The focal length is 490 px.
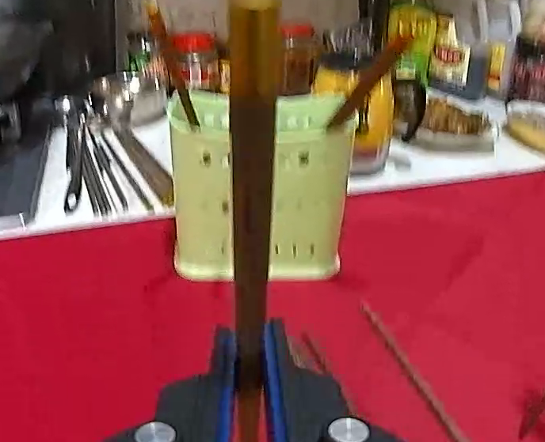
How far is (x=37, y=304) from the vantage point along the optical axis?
0.356 m

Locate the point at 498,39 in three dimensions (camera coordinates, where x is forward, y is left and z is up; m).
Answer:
(0.895, -0.477, 0.377)

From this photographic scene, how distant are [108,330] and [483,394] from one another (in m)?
0.275

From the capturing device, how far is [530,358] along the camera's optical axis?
1.097 feet

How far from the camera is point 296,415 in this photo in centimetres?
8.5

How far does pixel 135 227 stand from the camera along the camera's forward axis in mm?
461

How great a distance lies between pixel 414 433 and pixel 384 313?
114 mm

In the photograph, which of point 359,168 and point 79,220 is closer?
point 79,220

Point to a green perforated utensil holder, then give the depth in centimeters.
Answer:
(310, 202), 37.7 centimeters

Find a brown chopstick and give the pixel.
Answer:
[253,134]

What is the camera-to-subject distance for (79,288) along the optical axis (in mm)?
378

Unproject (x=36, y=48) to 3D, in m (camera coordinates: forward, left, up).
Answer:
(0.532, 0.293, 0.217)

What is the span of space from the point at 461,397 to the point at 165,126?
56.1 centimetres

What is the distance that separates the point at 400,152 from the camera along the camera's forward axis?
664mm

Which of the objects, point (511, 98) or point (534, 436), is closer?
point (534, 436)

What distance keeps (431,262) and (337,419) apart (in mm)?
382

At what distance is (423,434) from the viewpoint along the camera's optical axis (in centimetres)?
27.8

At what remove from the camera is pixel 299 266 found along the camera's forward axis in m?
0.409

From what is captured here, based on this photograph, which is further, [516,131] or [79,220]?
[516,131]
